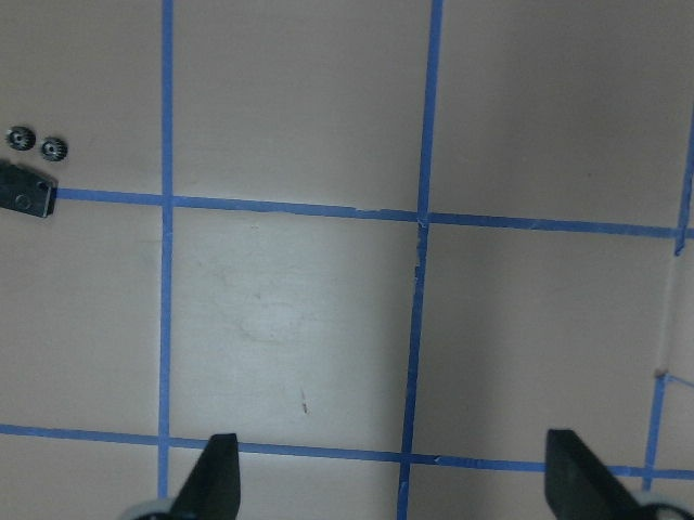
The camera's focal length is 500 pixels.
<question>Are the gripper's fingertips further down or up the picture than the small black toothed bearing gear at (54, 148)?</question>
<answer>Down.</answer>
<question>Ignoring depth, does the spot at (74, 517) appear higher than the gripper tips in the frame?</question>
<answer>No.</answer>
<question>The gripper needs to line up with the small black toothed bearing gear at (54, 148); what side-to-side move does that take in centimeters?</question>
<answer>28.6 centimetres left.</answer>
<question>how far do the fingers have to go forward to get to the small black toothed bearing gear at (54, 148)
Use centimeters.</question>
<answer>31.6 centimetres.</answer>
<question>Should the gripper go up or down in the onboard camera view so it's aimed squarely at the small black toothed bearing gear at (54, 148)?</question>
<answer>Up.</answer>
